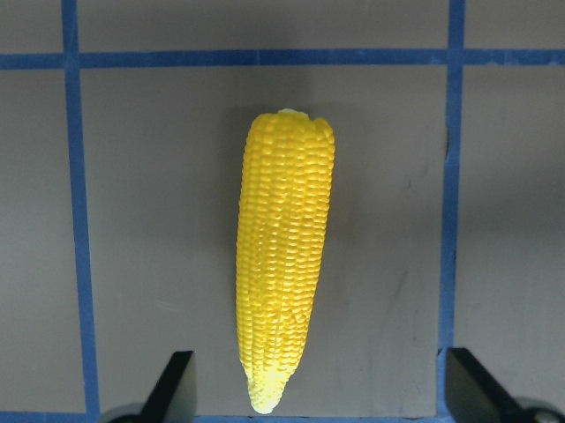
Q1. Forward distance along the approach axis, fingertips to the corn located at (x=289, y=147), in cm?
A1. 6.1 cm ahead.

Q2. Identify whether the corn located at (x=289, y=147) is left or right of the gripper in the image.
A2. From what I can see, left.

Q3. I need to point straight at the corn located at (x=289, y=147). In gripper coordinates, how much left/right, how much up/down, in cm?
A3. Move 1.0 cm left and 8.6 cm up.

